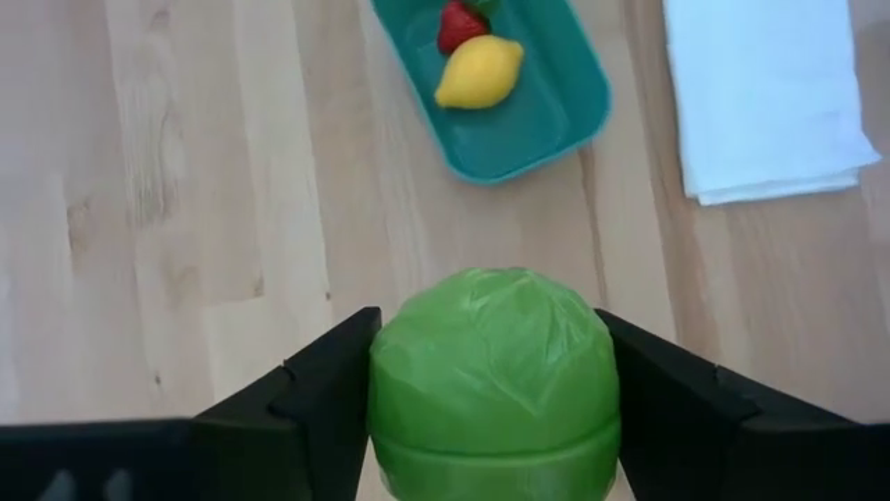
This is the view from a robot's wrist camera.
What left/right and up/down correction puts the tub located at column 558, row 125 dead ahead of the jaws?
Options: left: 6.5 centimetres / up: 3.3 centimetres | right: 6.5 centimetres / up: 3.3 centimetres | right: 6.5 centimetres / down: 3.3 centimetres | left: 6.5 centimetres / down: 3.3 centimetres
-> right: 6.5 centimetres / up: 3.3 centimetres
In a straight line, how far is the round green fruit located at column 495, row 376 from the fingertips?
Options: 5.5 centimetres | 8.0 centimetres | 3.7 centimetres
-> 3.7 centimetres
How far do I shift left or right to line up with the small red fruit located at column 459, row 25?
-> Left: 0.4 centimetres.
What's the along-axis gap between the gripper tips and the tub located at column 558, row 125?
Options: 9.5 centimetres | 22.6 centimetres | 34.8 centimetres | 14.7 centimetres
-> 22.6 centimetres
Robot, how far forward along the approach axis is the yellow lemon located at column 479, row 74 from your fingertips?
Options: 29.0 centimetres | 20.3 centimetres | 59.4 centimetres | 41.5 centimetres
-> 20.3 centimetres
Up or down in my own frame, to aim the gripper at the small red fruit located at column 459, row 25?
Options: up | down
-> up
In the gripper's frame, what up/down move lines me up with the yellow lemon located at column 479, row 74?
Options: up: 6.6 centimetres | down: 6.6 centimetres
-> up: 6.6 centimetres
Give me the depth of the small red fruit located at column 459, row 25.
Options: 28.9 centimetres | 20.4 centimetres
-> 28.9 centimetres
